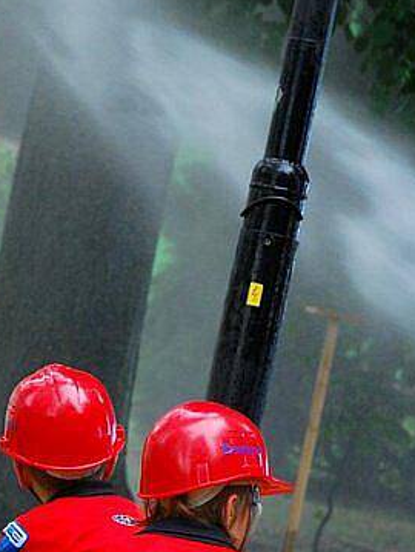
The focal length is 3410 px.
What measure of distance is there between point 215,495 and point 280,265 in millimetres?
3434

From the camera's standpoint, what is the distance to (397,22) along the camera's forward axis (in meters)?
17.0

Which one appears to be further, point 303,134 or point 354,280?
point 354,280

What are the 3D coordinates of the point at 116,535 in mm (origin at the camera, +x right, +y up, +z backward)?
(-228, -647, -8481)

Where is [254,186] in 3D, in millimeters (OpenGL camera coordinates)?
(158, 300, -11488)

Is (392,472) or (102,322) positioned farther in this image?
(392,472)

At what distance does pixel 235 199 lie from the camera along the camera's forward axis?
41.2m

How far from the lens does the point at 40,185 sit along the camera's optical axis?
20.0 metres

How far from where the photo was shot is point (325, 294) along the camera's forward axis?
29.3 metres

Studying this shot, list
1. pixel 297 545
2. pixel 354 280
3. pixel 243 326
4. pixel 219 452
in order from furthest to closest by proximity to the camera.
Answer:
pixel 297 545 > pixel 354 280 > pixel 243 326 > pixel 219 452

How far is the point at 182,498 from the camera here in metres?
8.02

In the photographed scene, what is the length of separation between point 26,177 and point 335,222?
5.64m

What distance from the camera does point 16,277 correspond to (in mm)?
20025

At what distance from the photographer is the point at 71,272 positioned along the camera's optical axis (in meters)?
19.7

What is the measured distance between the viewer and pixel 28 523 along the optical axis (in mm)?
8565

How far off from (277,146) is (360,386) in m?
19.9

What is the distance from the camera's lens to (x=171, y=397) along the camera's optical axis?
148 ft

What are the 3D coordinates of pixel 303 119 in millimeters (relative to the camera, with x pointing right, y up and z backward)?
(325, 530, -11568)

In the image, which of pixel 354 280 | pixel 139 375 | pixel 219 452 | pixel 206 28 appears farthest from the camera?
pixel 139 375

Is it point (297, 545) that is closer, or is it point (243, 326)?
point (243, 326)

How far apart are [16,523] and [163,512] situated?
630 mm

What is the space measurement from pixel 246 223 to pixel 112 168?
8.20m

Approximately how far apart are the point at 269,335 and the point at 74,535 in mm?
3006
